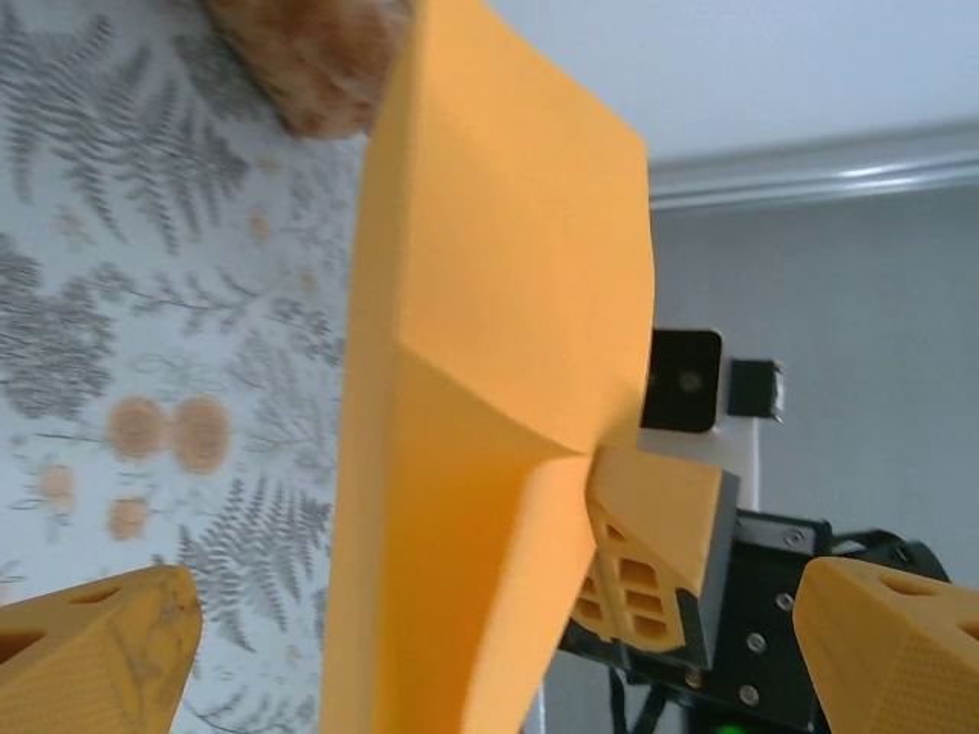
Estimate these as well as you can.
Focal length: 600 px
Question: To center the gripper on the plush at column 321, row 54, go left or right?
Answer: left

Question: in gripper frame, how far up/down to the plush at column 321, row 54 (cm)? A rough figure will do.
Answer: up 9cm

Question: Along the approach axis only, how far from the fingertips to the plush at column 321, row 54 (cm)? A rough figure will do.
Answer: 27cm

